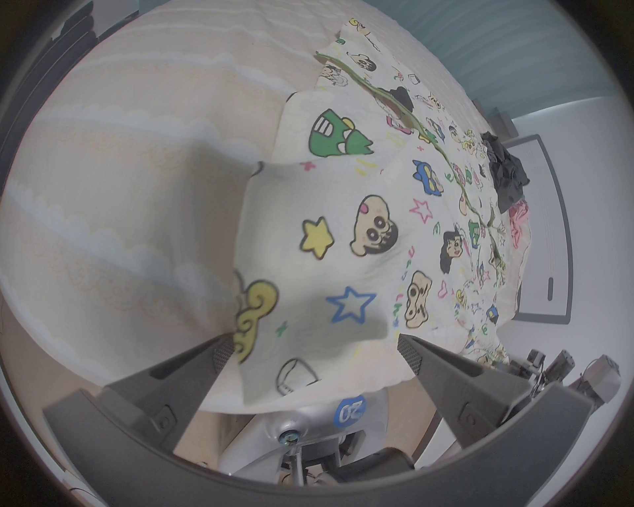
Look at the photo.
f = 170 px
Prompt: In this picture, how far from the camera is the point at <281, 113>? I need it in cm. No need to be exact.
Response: 10 centimetres or so.

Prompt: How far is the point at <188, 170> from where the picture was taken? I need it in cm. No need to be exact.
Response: The camera is 8 centimetres from the point at <188, 170>.

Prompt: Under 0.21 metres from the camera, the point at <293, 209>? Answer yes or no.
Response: Yes.

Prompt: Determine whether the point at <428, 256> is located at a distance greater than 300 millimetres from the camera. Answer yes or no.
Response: No.

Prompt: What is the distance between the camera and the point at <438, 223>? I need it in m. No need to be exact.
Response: About 0.15 metres.

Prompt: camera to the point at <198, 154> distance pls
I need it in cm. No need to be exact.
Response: Depth: 8 centimetres.

